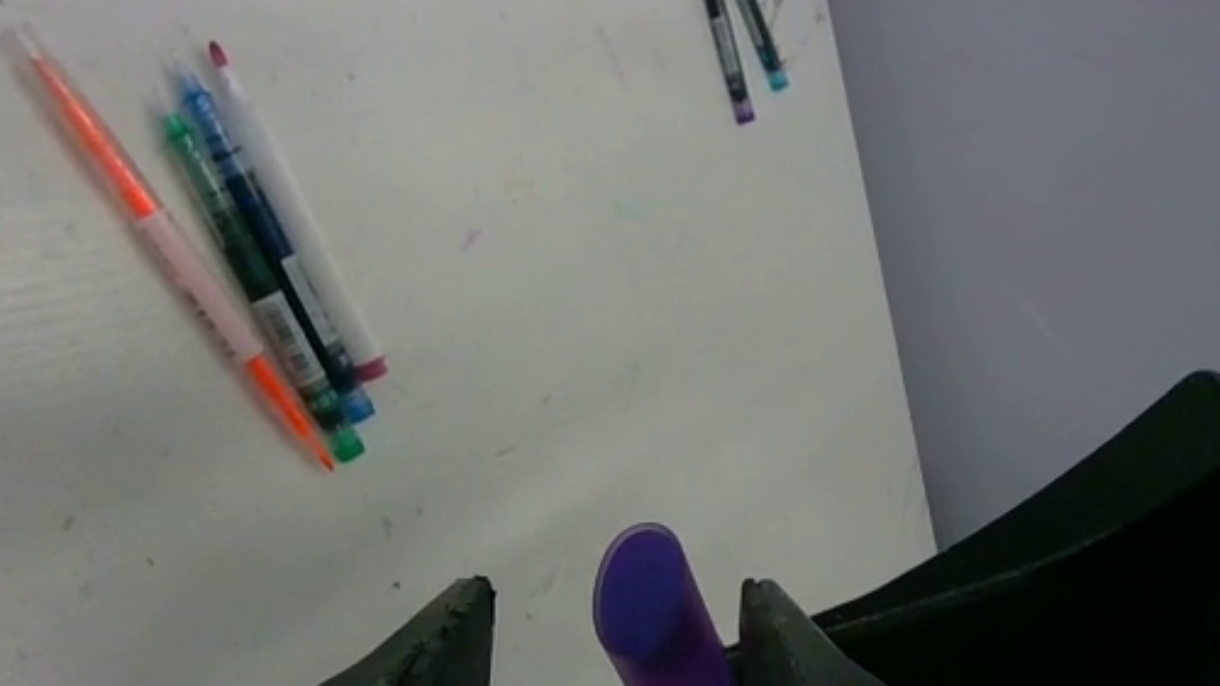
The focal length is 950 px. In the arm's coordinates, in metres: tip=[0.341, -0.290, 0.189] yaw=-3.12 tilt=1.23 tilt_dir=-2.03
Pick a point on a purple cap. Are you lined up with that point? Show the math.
Purple cap: pixel (657, 633)
Going straight down, the gripper lands at: (612, 589)
Gap right in the picture: about 0.005 m
Gap up in the picture: about -0.006 m
Picture right, in the arm's axes = (cos(yaw), sin(yaw)) = (cos(-3.12), sin(-3.12)) = (-1.000, -0.022)
Picture up, in the arm's axes = (-sin(yaw), cos(yaw)) = (0.022, -1.000)
Move = gap right * picture right + gap up * picture up = 0.005 * (-1.000, -0.022) + (-0.006) * (0.022, -1.000) = (-0.005, 0.006) m
Goal = tip + move = (0.341, -0.290) + (-0.005, 0.006) = (0.336, -0.284) m
Length of the move = sqrt((-0.005)^2 + 0.006^2) = 0.008 m
Lined up (within 0.02 m)? 0.008 < 0.02, so yes
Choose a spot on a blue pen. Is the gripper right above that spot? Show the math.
Blue pen: pixel (223, 155)
Going straight down, the gripper lands at: (612, 589)
Gap right in the picture: about 0.015 m (measured parallel to the ground, though from here the point appears left of the landing spot)
Gap up in the picture: about 0.126 m
Picture right, in the arm's axes = (cos(yaw), sin(yaw)) = (cos(-3.12), sin(-3.12)) = (-1.000, -0.022)
Picture up, in the arm's axes = (-sin(yaw), cos(yaw)) = (0.022, -1.000)
Move = gap right * picture right + gap up * picture up = 0.015 * (-1.000, -0.022) + 0.126 * (0.022, -1.000) = (-0.012, -0.126) m
Goal = tip + move = (0.341, -0.290) + (-0.012, -0.126) = (0.329, -0.416) m
Length of the move = sqrt((-0.012)^2 + (-0.126)^2) = 0.127 m
Lined up (within 0.02 m)? 0.127 >= 0.02, so no
